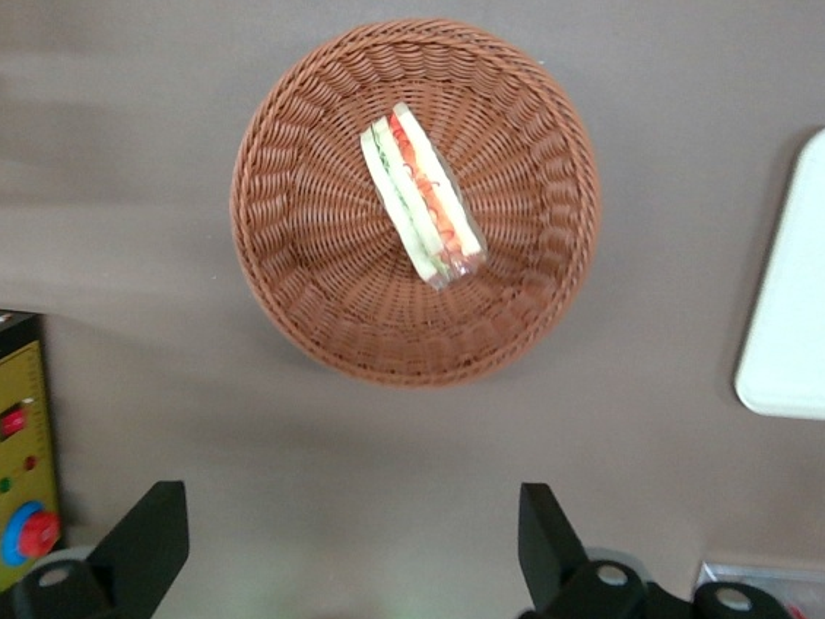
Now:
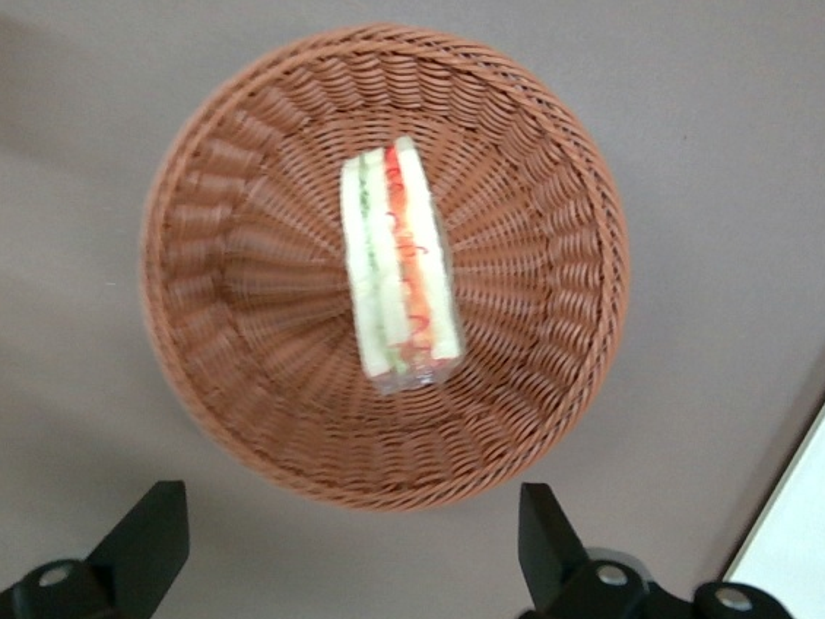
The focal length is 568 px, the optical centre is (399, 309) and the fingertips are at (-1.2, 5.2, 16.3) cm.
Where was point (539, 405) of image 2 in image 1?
[554, 273]
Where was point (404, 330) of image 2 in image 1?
[439, 242]
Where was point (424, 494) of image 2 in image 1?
[487, 361]
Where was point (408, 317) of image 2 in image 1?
[439, 233]
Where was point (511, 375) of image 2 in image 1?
[529, 258]
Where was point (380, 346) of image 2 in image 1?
[426, 258]
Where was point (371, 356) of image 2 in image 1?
[421, 267]
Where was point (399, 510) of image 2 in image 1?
[472, 379]
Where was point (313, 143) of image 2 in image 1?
[332, 128]
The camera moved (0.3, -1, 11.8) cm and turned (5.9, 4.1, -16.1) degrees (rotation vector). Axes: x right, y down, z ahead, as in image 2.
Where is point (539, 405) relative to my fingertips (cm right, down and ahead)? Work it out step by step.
Match in image 1: (554, 273)
Lens distortion: small
Without the rotation = (554, 273) rotated by (-5.9, -4.1, 16.1) degrees = (508, 369)
Parallax in y = 369 − 405 = -36 px
Pixels from centre = 369 − 309 = 60 px
Depth = (focal length × move down − pixels from centre × move ahead) ÷ parallax = (568 × (-1) − 60 × 11.8) ÷ (-36) = (-568 − 708) ÷ (-36) = -1276 ÷ (-36) = 35.4 cm
Right of the camera = (x − centre x) × depth ÷ focal length = (539 − 399) × 35.4 ÷ 568 = 8.7 cm
Down from the camera = (y − centre y) × depth ÷ focal length = (405 − 309) × 35.4 ÷ 568 = 6.0 cm
From the fingertips = (right, down, depth) − fingertips = (8.7, 6.0, 35.4) − (-1.2, 5.2, 16.3) = (9.9, 0.8, 19.1) cm
Between the fingers? no
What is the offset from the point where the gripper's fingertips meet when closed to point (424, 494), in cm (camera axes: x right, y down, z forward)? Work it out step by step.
Match in image 1: (487, 361)
Lens distortion: small
Without the rotation = (487, 361) rotated by (-5.9, -4.1, 16.1) degrees = (421, 436)
Parallax in y = 436 − 494 = -58 px
Pixels from centre = 436 − 309 = 127 px
Depth = (focal length × move down − pixels from centre × move ahead) ÷ parallax = (568 × (-1) − 127 × 11.8) ÷ (-58) = (-568 − 1498.6) ÷ (-58) = -2066.6 ÷ (-58) = 35.6 cm
Right of the camera = (x − centre x) × depth ÷ focal length = (424 − 399) × 35.6 ÷ 568 = 1.6 cm
Down from the camera = (y − centre y) × depth ÷ focal length = (494 − 309) × 35.6 ÷ 568 = 11.6 cm
From the fingertips = (right, down, depth) − fingertips = (1.6, 11.6, 35.6) − (-1.2, 5.2, 16.3) = (2.8, 6.4, 19.3) cm
Between the fingers? no
